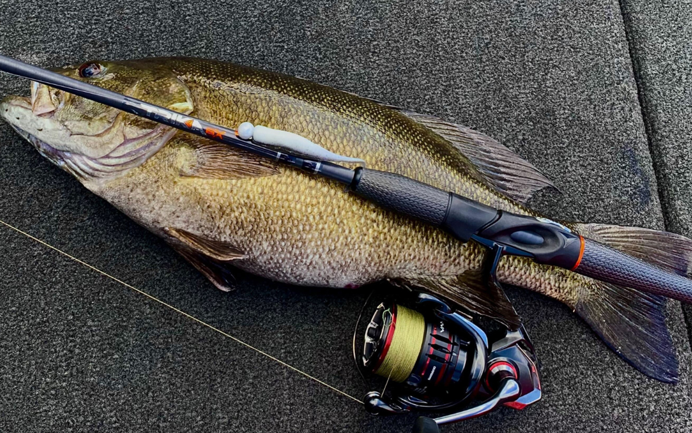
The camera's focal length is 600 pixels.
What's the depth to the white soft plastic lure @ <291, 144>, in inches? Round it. About 15 inches.
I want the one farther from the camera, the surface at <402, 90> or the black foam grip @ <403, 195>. The surface at <402, 90>.
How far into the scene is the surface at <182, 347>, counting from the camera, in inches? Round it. About 18 inches.
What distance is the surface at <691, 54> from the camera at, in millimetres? About 547 millimetres.
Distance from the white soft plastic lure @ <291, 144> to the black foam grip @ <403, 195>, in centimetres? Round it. About 8 centimetres.
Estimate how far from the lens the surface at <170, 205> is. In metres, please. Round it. About 0.40 metres.
